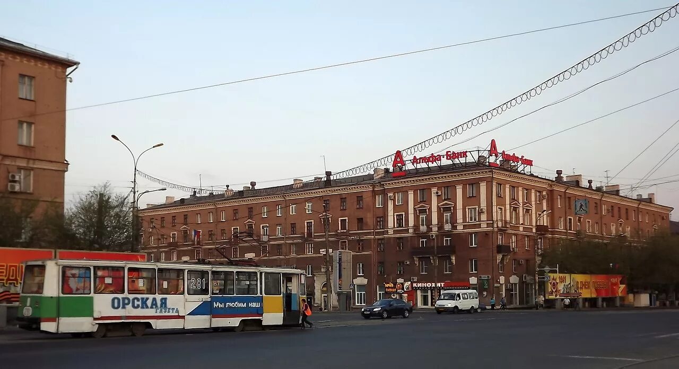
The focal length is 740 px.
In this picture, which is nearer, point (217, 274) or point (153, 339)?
point (153, 339)

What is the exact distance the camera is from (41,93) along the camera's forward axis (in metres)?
47.8

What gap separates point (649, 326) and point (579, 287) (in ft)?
136

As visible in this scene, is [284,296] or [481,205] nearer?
[284,296]

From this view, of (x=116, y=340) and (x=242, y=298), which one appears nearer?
(x=116, y=340)

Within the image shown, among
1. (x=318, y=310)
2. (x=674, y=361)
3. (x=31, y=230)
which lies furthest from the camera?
(x=318, y=310)

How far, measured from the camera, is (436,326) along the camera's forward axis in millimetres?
36250

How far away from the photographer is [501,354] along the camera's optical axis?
20.1m

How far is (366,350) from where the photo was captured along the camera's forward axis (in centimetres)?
2145

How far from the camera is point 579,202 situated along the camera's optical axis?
54.0 m

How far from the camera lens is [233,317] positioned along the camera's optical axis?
1265 inches

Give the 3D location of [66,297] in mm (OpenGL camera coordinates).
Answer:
(-9621, -3992, -26125)

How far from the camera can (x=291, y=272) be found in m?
35.2

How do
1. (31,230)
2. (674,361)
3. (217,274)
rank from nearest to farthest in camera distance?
(674,361) < (217,274) < (31,230)

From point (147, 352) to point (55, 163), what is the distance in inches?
1252

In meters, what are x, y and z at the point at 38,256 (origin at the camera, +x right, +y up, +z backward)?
(-14.00, -3.37, -34.47)

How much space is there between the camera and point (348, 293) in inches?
2923

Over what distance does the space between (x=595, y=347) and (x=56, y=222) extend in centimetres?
3238

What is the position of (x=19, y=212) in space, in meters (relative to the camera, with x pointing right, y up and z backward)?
(-17.83, -1.58, -41.28)

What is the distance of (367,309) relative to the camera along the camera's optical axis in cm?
5094

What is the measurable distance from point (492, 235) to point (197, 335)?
52521mm

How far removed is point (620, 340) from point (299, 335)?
12.0 m

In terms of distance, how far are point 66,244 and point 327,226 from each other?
32293 millimetres
